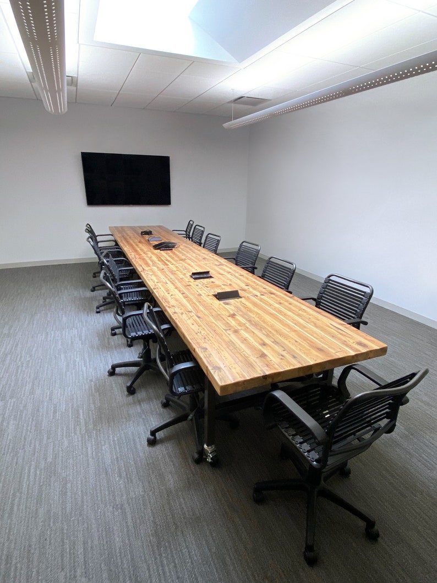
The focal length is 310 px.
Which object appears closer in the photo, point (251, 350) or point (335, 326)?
point (251, 350)

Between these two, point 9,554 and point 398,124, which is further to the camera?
point 398,124

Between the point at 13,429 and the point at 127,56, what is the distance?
146 inches

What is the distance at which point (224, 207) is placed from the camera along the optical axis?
24.6 ft

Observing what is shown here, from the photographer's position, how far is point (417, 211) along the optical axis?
382 centimetres

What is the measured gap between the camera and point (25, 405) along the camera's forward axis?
7.72ft

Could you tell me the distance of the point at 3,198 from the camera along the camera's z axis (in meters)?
5.66

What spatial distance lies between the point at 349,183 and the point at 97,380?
14.4 feet

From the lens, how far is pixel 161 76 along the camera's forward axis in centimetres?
397

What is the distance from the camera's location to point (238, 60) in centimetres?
341

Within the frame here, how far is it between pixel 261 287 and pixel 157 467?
1.64m

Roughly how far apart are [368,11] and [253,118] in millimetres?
2093

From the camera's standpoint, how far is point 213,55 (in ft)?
11.1

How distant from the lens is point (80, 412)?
7.54 ft

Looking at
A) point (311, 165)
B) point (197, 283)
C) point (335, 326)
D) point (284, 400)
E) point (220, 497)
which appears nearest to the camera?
point (284, 400)

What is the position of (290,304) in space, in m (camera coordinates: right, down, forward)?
(0.56, 0.10, 2.40)

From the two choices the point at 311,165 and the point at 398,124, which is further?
the point at 311,165

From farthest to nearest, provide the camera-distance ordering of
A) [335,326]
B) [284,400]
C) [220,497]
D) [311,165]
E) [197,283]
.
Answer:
1. [311,165]
2. [197,283]
3. [335,326]
4. [220,497]
5. [284,400]

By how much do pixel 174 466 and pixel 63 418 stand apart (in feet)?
3.09

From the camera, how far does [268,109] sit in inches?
153

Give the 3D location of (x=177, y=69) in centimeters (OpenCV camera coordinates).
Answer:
(-49, -263, 366)

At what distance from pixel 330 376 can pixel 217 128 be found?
644 cm

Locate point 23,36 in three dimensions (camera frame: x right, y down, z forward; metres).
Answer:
(-1.22, -1.60, 1.94)
